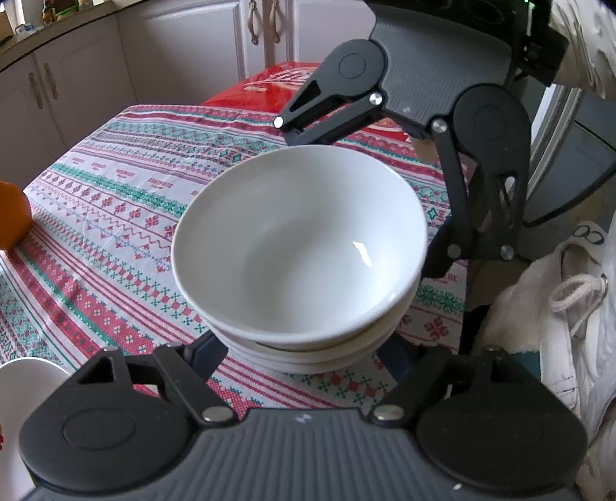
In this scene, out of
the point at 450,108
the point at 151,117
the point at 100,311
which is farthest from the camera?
the point at 151,117

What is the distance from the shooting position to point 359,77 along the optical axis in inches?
5.71

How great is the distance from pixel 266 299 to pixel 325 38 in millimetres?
756

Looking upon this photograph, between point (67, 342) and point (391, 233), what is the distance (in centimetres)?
24.6

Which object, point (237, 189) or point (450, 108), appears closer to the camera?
point (450, 108)

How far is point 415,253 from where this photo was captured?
10.7 cm

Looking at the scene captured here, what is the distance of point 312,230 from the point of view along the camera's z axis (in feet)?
0.539

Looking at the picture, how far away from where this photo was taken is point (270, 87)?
0.478 metres

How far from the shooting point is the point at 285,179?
15.9 centimetres

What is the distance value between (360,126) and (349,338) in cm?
12.2

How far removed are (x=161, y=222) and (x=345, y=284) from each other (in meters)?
0.188

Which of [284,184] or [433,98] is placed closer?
[433,98]

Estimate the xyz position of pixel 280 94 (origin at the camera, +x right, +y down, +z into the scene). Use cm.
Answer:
(-4.8, -27.3, 45.4)

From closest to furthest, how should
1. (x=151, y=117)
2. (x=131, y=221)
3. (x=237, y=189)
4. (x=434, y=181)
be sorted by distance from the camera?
(x=237, y=189) < (x=131, y=221) < (x=434, y=181) < (x=151, y=117)

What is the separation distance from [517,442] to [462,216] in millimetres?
108

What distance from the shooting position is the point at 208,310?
0.322 feet

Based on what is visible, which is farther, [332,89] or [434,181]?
[434,181]

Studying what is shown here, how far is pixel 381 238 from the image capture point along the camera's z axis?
0.474ft

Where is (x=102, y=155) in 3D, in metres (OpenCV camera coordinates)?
(-0.302, -0.143, 0.333)

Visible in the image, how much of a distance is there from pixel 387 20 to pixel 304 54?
691mm

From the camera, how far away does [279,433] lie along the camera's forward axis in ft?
0.164

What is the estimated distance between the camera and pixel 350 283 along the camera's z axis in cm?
14.8

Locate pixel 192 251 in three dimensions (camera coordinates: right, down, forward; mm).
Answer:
(-52, 0, 125)
